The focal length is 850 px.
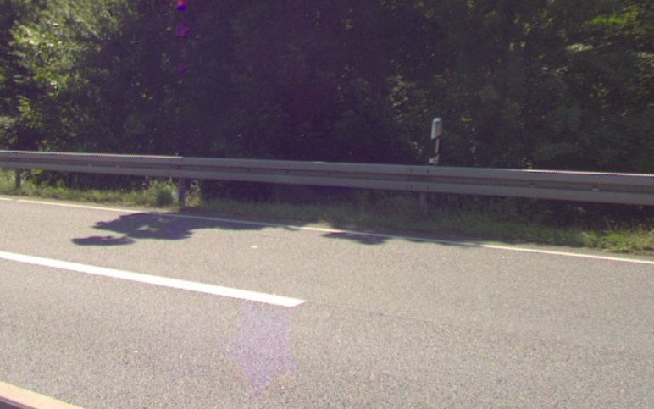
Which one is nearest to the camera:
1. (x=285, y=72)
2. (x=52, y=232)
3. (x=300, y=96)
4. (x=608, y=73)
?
(x=52, y=232)

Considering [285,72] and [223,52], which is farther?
[223,52]

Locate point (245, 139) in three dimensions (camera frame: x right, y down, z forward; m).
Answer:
(-1.75, -1.34, 18.10)

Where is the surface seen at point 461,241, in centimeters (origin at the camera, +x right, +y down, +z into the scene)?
(146, 39, 1008)

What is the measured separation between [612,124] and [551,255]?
21.5 feet

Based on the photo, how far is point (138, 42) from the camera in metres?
17.6

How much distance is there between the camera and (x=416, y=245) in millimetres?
9633

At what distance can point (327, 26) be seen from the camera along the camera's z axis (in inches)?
661

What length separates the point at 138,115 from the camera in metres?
17.7

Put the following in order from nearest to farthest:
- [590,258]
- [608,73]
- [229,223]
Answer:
1. [590,258]
2. [229,223]
3. [608,73]

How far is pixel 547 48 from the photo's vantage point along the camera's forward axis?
14769 mm

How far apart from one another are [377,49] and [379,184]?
6.70 meters

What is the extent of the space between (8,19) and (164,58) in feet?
73.6

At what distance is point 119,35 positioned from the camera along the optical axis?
17434 mm

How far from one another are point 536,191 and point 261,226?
130 inches

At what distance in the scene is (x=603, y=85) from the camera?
14.5 m

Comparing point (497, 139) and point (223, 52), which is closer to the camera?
point (497, 139)

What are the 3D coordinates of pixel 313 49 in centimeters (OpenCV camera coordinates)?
(-25, -283, 1592)

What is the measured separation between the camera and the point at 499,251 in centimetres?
926

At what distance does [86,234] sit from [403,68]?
10042 millimetres

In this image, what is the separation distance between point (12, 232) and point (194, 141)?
849 centimetres

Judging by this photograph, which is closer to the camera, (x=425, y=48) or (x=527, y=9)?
(x=527, y=9)

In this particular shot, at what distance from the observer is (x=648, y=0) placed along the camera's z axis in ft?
78.0
